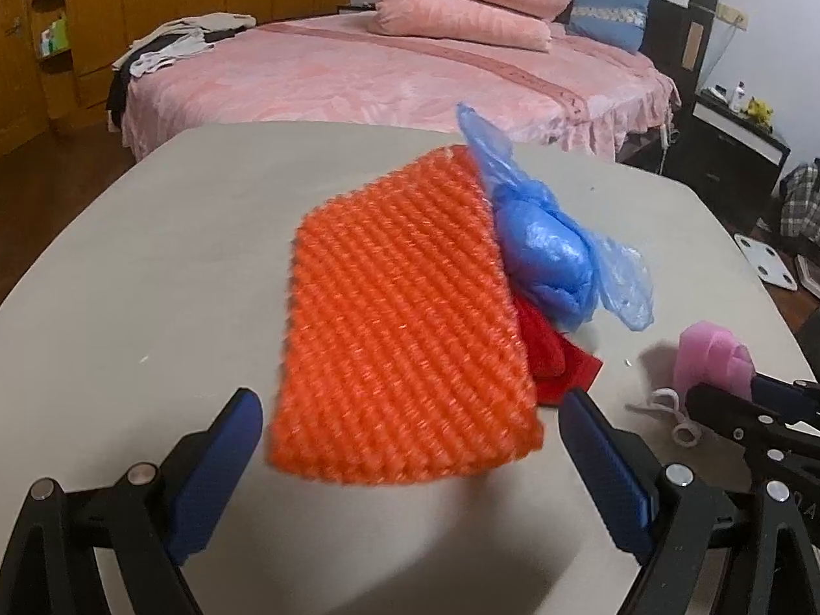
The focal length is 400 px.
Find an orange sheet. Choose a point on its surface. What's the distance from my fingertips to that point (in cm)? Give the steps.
Where the fingertips would meet: pixel (410, 392), depth ≈ 13.1 cm
Orange sheet: pixel (406, 382), depth ≈ 14.0 cm
Forward = object depth - fingertip depth = 14.0 - 13.1 = 0.9 cm
Right of the fingertips ≈ -0.1 cm
Down from the fingertips ≈ -0.1 cm
Total distance = sqrt(forward^2 + right^2 + down^2) = sqrt(0.9^2 + (-0.1)^2 + (-0.1)^2) = 0.9 cm
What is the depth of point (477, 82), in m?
0.728
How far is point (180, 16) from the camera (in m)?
1.952
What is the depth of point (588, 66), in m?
1.125
